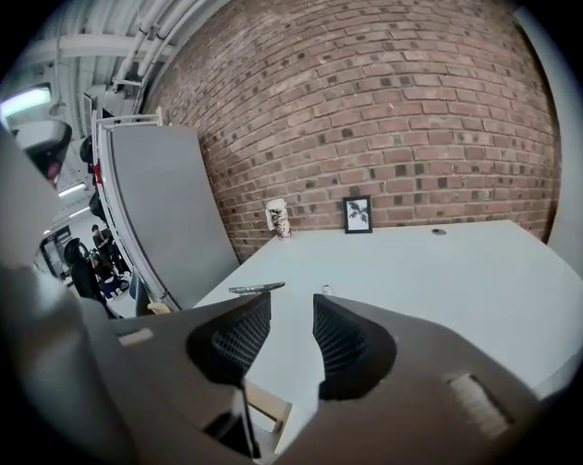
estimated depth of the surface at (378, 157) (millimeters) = 422
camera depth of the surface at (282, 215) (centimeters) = 58.4
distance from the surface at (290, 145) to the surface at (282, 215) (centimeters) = 30.6
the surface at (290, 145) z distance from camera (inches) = 21.0
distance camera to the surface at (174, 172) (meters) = 0.546
